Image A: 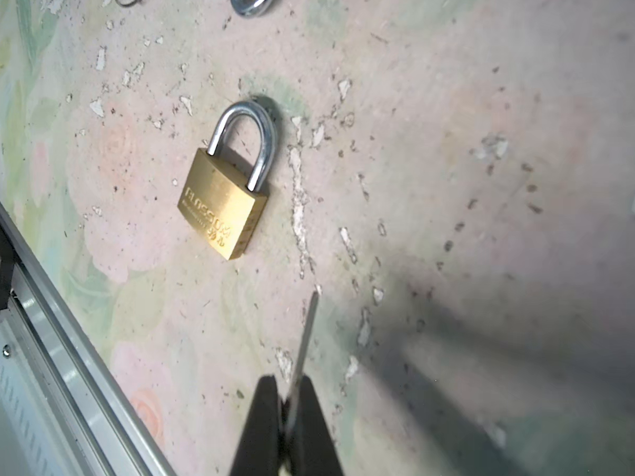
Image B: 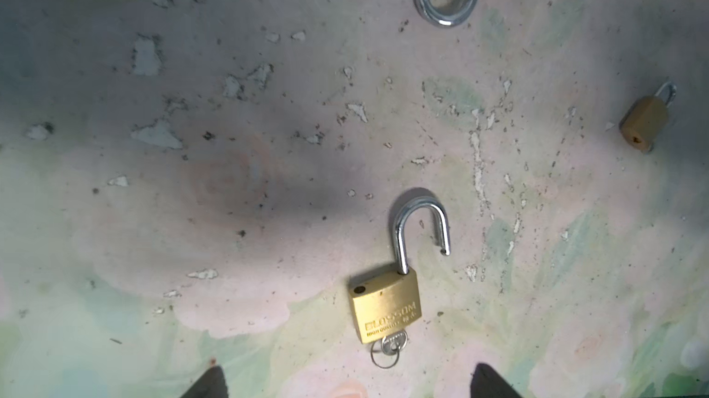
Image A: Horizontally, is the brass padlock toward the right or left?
Left
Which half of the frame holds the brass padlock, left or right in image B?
Right
